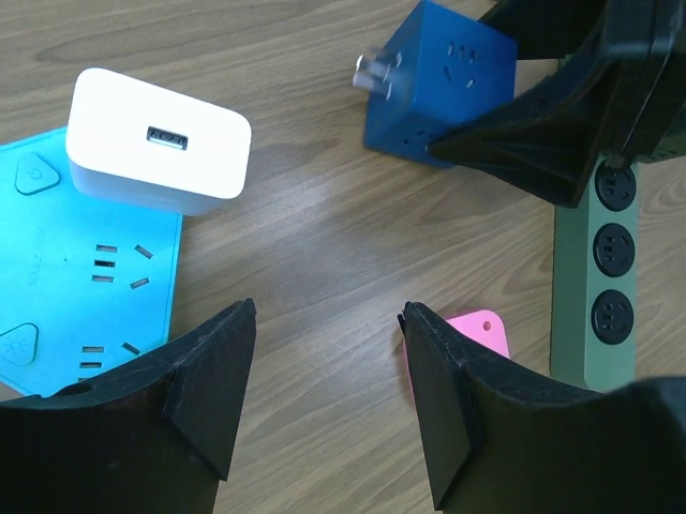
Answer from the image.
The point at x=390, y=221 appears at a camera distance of 25.6 centimeters.
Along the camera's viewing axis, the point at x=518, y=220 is 28.8 centimeters out.
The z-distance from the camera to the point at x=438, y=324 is 11.6 centimeters.
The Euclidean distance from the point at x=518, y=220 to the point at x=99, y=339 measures 25.7 centimeters.
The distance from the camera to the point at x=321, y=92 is 24.4 centimeters.
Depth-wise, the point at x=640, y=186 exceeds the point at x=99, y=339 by 15.9 centimeters.
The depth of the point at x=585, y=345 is 26.9 centimeters.
